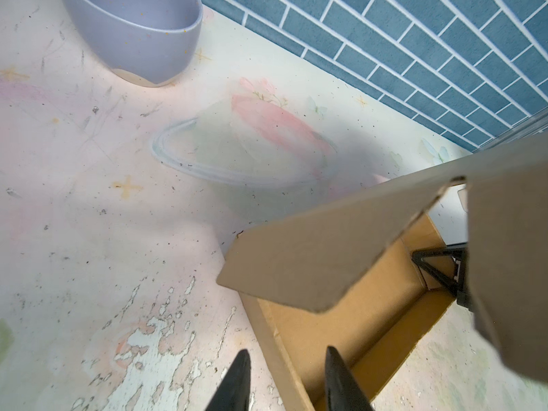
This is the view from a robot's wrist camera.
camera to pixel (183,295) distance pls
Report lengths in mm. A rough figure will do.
The depth is 207 mm.
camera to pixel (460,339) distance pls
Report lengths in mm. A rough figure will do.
The depth is 338 mm.
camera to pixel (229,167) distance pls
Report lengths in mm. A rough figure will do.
The depth is 283 mm.
